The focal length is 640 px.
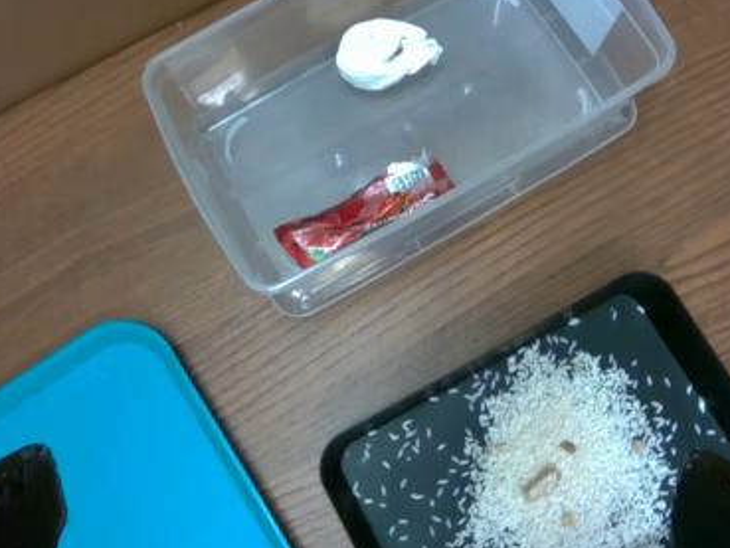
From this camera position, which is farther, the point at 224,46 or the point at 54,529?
the point at 224,46

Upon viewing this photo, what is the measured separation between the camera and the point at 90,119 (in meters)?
0.538

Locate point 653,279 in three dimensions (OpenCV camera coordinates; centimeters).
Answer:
(20.2, 0.4, 44.9)

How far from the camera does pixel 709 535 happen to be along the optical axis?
0.087 metres

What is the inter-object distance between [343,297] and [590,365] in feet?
0.618

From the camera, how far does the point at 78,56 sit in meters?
0.527

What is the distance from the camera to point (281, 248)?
50.1 centimetres

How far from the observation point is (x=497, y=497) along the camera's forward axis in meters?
0.455

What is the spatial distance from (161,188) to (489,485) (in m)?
0.341

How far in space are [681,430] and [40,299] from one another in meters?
0.493

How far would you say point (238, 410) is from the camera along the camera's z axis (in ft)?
1.581

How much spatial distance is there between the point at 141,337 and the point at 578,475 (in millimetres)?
334

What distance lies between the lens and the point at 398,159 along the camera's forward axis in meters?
0.510

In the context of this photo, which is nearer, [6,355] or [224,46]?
[224,46]

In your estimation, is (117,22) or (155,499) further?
(117,22)

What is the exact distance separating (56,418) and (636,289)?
443 mm

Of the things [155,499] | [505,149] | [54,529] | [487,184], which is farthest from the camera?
[505,149]

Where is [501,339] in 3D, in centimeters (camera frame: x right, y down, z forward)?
(10.2, 4.8, 48.0)

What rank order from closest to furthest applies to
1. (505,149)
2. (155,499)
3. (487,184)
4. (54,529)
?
1. (54,529)
2. (487,184)
3. (155,499)
4. (505,149)

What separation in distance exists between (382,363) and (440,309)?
0.059 m

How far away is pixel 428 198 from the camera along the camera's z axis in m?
0.482

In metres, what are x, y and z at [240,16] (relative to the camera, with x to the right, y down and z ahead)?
(-0.086, -0.179, 0.438)

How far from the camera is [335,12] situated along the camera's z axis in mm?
490
